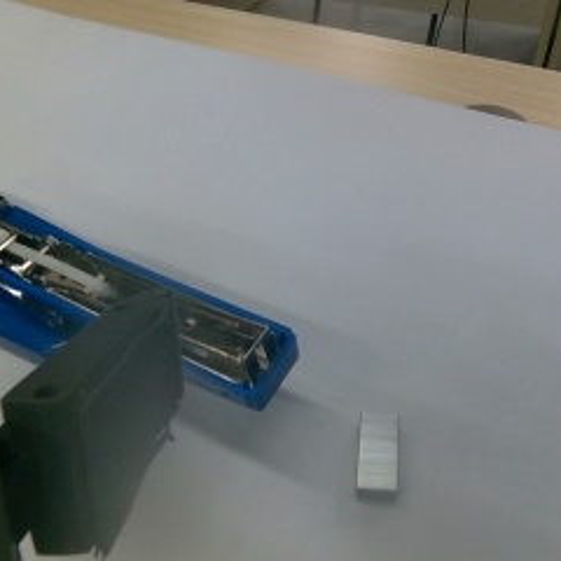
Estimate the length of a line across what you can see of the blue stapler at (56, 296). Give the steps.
Physical span ≈ 4.5 cm
Edges: (30, 354), (82, 242)
Span in the image = √((82 - 30)² + (354 - 242)²) = 123 px
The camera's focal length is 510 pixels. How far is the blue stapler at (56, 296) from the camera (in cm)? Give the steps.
Distance = focal length × physical span / span in the image = 510 × 4.5 / 123 = 18.7 cm
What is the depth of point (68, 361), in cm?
7.1
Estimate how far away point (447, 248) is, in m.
0.22
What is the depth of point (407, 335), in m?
0.19
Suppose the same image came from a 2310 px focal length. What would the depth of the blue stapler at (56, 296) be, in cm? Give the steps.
Distance = focal length × physical span / span in the image = 2310 × 4.5 / 123 = 84.5 cm
